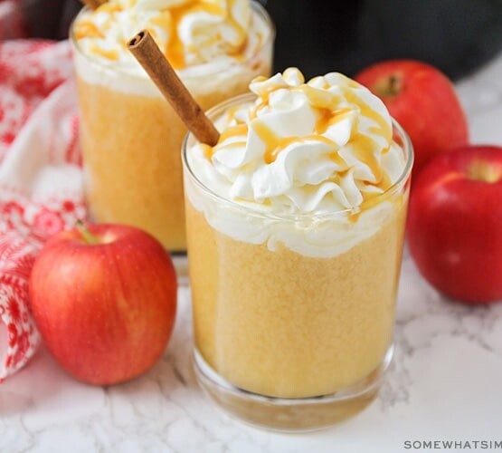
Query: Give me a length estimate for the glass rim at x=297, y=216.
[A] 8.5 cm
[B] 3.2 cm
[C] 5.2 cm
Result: A
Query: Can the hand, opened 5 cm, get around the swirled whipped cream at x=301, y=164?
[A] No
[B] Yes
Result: A
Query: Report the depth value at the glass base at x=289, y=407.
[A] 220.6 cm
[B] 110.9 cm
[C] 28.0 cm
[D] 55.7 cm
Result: D
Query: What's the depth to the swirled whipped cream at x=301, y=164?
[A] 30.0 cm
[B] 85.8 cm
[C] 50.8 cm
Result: C
